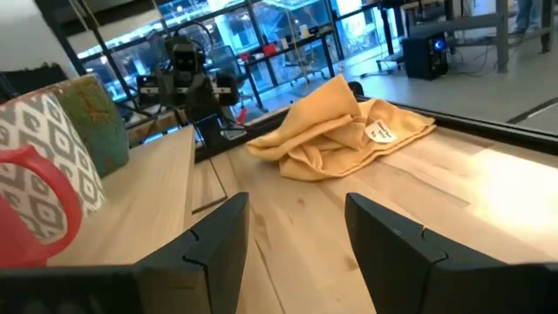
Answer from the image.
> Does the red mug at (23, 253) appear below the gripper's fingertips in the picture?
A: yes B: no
A
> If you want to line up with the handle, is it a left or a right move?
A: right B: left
B
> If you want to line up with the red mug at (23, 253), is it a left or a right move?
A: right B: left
B
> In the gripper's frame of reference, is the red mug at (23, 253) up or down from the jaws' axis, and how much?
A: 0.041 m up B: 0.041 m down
B
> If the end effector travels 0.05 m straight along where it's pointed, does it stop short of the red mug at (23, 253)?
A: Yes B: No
B
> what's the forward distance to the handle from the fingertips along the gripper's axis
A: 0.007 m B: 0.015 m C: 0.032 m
C
